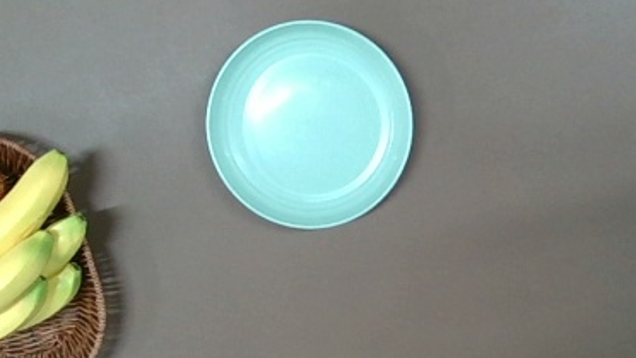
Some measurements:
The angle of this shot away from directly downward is 8°.
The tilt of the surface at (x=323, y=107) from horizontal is 1°.
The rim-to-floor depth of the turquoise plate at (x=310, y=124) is 19 millimetres.
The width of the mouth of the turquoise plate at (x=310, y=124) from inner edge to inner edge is 186 millimetres.
